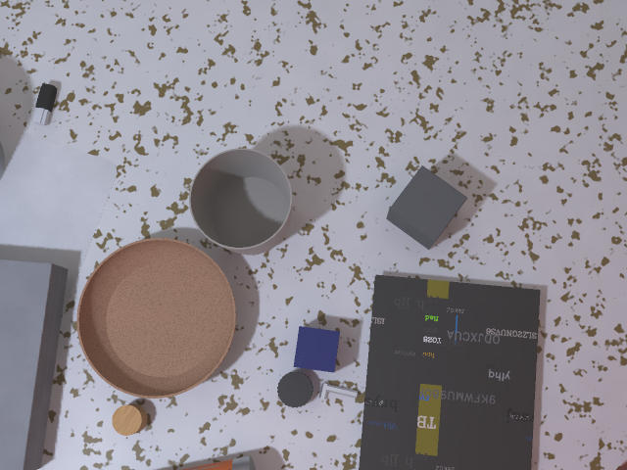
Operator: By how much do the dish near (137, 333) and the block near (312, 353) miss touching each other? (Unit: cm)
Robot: 5.7
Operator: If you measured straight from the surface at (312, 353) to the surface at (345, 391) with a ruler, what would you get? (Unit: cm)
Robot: 5.4
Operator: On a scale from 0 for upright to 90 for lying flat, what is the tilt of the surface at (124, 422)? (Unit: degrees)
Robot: 90
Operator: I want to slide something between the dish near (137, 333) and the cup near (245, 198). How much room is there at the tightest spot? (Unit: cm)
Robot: 1.4
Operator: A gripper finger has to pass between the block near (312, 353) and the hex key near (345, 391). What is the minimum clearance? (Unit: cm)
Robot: 1.1
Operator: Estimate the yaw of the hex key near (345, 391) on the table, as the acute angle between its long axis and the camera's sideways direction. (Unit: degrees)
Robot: 13
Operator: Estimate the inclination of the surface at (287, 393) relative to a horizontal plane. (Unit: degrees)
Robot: 0
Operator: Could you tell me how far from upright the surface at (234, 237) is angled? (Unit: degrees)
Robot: 90
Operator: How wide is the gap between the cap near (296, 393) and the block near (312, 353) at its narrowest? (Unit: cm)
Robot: 0.4
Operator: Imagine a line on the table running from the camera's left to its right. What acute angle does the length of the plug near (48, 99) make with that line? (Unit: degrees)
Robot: 78
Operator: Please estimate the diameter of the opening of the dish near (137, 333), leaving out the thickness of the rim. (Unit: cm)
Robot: 14.0
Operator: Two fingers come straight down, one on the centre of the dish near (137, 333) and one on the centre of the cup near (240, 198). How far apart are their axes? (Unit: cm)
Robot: 12.7
